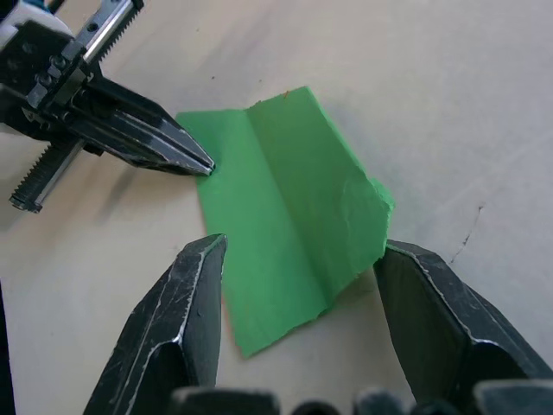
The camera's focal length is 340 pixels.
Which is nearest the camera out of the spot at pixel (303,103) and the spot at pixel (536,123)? the spot at pixel (536,123)
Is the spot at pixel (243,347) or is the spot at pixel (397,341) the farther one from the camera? the spot at pixel (243,347)
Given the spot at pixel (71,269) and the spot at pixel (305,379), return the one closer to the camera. the spot at pixel (305,379)
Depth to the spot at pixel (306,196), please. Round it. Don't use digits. twelve centimetres
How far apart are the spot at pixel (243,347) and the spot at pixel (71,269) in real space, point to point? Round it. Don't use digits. twelve centimetres
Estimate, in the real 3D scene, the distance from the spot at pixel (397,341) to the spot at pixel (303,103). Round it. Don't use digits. ten centimetres
